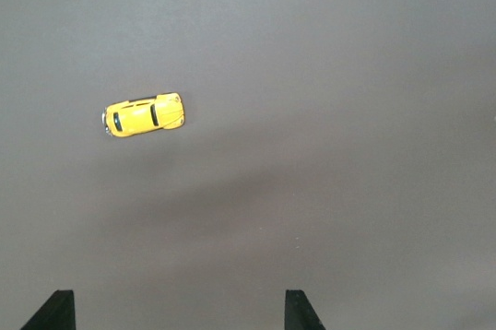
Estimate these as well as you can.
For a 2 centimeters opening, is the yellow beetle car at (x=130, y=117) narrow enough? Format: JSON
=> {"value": false}
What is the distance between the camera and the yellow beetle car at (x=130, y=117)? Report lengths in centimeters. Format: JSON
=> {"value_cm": 46.7}
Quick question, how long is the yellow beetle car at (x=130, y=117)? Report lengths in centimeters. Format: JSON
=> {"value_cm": 10.8}
